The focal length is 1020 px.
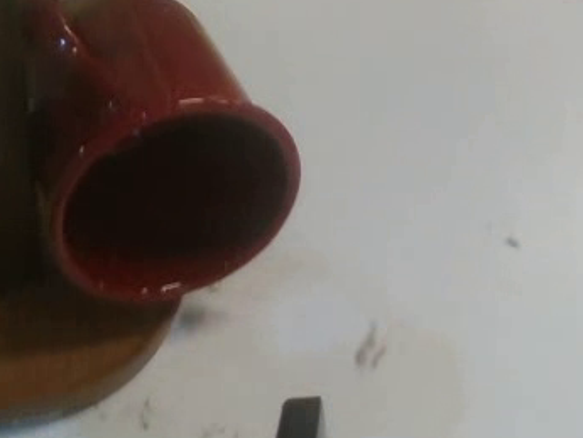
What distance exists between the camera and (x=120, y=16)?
413 mm

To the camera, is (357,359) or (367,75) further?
(367,75)

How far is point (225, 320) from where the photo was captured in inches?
18.39

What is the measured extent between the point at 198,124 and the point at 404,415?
0.16 meters

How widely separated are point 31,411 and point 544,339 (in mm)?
234

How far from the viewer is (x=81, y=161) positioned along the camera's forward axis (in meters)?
0.36

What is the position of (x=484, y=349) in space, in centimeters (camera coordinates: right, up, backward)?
(9.0, -6.1, -47.2)

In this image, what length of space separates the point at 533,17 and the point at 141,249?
33.5 centimetres

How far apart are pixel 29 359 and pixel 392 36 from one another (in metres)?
0.31

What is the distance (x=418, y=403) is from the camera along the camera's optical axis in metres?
0.45

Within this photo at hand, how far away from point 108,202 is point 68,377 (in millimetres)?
82

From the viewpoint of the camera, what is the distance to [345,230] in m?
0.51

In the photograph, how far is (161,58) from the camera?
393 mm

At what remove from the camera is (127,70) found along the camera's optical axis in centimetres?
38.4

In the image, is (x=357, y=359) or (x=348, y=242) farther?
(x=348, y=242)

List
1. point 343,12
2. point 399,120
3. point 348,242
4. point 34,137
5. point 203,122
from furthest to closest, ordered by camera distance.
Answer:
point 343,12 > point 399,120 > point 348,242 > point 203,122 > point 34,137

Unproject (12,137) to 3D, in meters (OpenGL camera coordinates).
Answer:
(-0.103, 0.030, -0.390)

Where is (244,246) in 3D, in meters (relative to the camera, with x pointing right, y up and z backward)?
(-0.020, -0.011, -0.433)

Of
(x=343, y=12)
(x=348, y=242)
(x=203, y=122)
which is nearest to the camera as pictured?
(x=203, y=122)

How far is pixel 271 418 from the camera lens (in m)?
0.43

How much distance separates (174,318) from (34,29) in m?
0.15

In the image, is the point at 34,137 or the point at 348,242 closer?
the point at 34,137

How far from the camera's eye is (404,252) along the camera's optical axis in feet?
1.66
